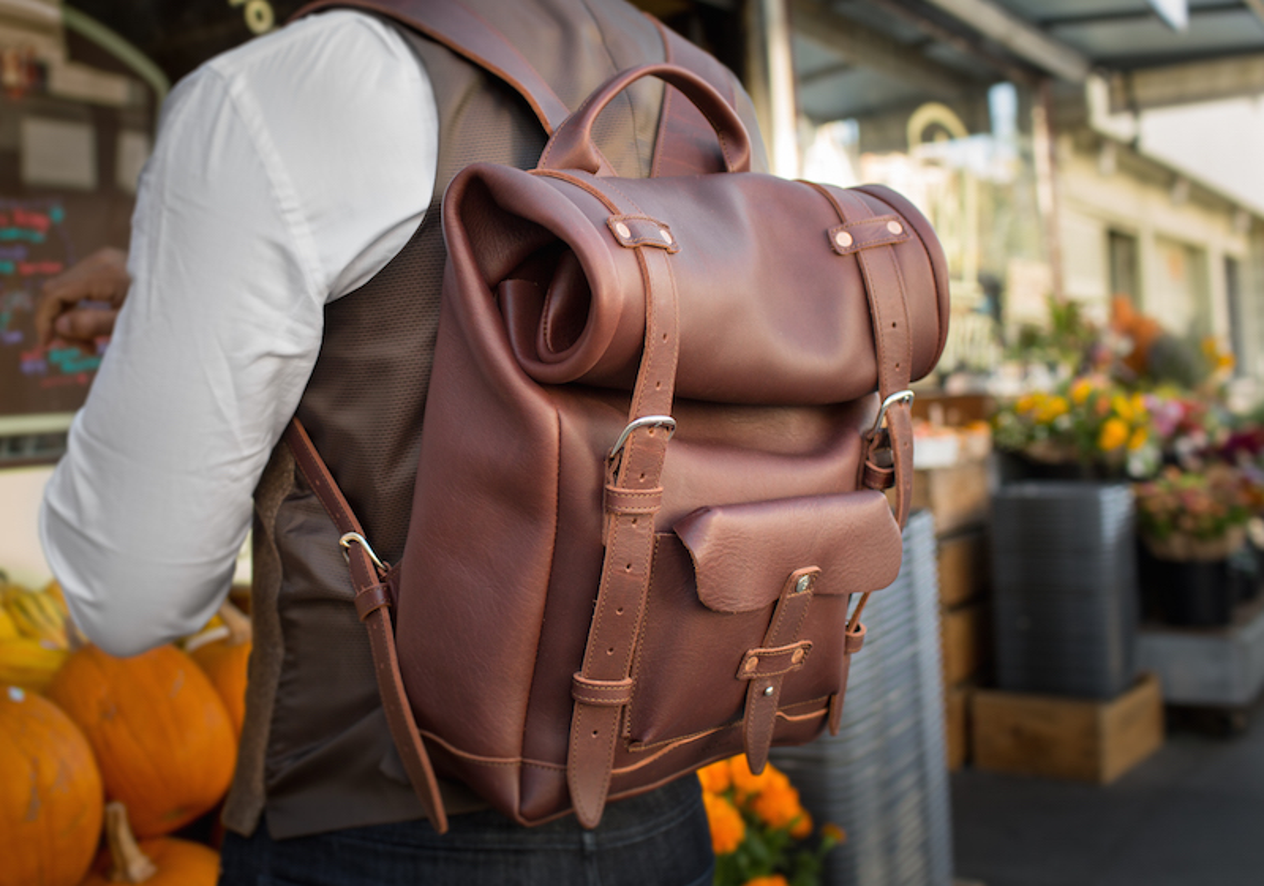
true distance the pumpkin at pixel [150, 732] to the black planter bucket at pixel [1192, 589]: 7.1 ft
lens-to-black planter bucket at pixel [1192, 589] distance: 10.1 ft
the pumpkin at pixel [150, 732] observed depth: 5.5 ft
